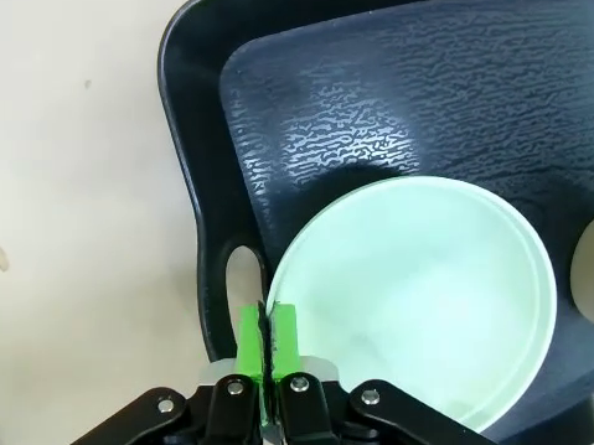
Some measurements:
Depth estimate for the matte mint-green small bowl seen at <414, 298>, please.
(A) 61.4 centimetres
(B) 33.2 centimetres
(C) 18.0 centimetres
C
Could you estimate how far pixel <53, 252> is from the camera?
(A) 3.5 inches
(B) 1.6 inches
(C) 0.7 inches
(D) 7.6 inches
D
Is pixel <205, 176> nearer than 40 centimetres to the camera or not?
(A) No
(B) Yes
B
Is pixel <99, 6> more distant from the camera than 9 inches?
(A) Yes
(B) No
B
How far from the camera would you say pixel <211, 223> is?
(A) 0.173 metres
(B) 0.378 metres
A
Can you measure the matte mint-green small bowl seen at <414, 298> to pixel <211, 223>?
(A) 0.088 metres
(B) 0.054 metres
A
